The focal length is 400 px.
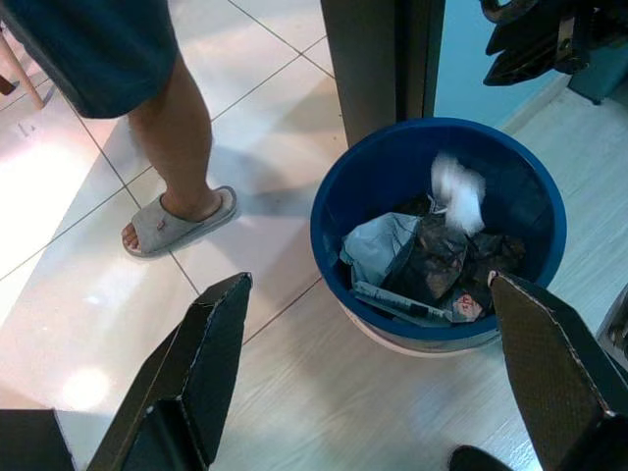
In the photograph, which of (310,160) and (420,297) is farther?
(310,160)

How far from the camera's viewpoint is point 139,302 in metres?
0.776

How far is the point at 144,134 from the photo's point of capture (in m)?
0.547

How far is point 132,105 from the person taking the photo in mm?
452

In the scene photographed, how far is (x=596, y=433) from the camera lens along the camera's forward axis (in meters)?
0.066

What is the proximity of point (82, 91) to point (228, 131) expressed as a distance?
0.534 m

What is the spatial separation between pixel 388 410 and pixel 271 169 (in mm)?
527

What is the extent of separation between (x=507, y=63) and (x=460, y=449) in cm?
53.3

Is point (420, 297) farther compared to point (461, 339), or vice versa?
point (420, 297)

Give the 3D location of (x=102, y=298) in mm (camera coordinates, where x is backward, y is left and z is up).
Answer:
(-794, 431, -132)

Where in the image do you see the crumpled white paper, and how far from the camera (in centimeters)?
[459, 191], 57.5 centimeters

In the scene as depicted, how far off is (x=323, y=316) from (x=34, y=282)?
24.60 inches

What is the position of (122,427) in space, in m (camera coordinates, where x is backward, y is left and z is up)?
(-0.063, 0.031, -0.031)

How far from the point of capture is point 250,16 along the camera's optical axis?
3.595 ft

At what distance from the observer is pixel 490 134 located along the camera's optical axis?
50.3 centimetres

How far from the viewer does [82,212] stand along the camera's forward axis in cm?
90.5

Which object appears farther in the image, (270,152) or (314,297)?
(270,152)

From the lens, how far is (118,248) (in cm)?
84.3
